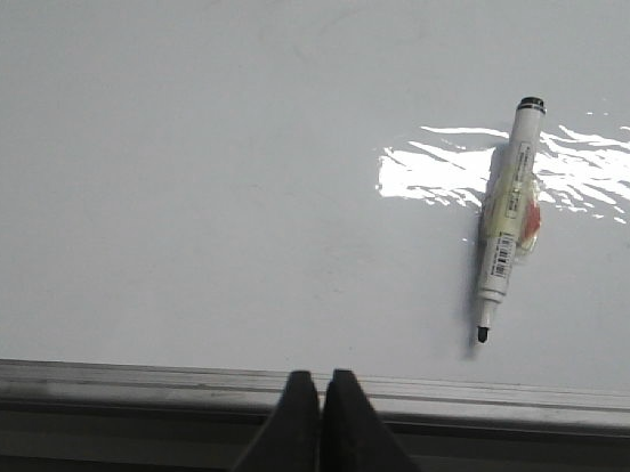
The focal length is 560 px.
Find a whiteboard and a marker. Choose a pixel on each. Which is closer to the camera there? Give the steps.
Whiteboard: pixel (184, 194), depth ≈ 32.1 cm
Marker: pixel (505, 222), depth ≈ 28.9 cm
Compare the depths: 28.9 < 32.1
Answer: marker
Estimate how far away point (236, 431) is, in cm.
28.2
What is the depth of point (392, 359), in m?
0.292
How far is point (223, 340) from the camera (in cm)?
29.6
